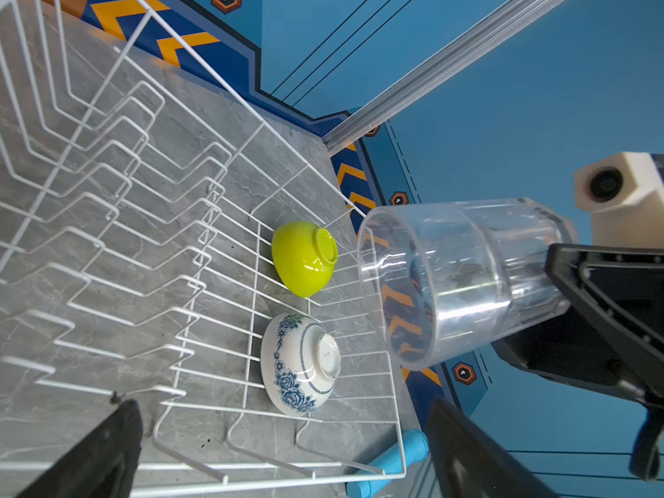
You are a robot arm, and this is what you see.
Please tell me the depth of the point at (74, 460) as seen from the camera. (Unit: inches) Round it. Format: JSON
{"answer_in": 2}
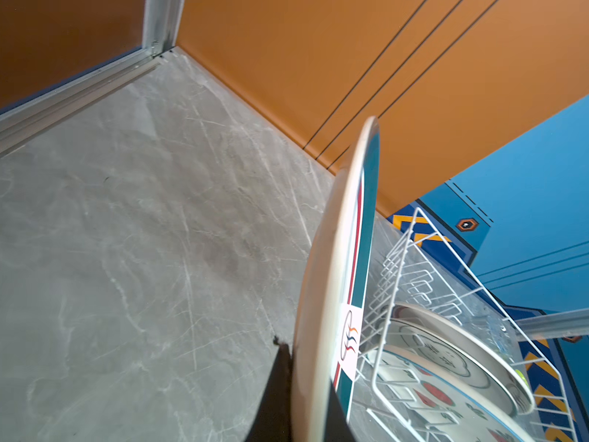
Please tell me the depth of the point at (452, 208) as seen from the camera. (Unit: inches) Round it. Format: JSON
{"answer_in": 22}
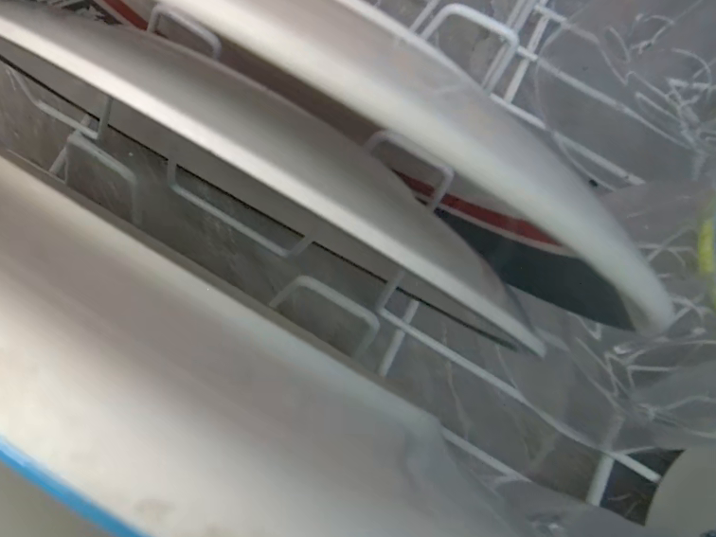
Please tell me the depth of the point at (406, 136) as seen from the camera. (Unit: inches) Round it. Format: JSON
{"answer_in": 4}
